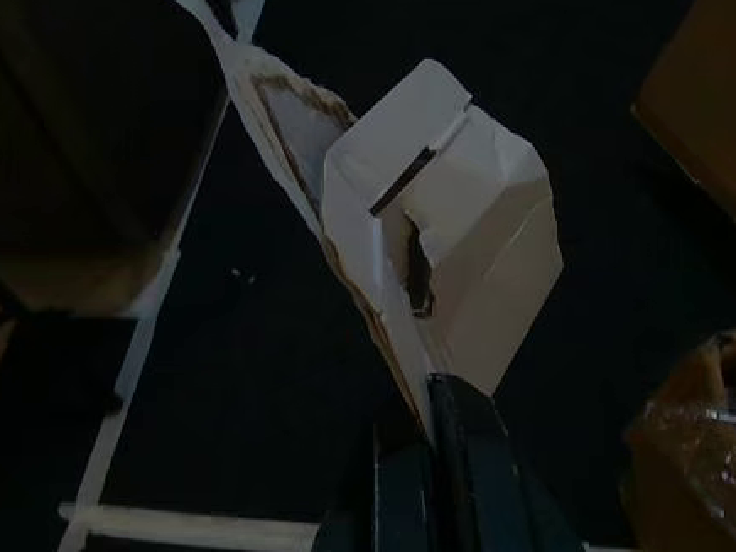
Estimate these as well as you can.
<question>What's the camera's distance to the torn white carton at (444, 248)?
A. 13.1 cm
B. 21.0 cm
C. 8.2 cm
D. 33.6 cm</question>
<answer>A. 13.1 cm</answer>
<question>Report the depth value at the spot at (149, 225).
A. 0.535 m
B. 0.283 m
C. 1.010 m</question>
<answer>C. 1.010 m</answer>
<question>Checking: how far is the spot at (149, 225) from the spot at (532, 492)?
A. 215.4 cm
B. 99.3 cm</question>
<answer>B. 99.3 cm</answer>
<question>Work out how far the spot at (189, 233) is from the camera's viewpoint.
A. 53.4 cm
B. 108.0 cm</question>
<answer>B. 108.0 cm</answer>
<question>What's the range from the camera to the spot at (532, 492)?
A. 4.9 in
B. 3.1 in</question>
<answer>B. 3.1 in</answer>
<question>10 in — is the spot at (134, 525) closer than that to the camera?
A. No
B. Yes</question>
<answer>A. No</answer>
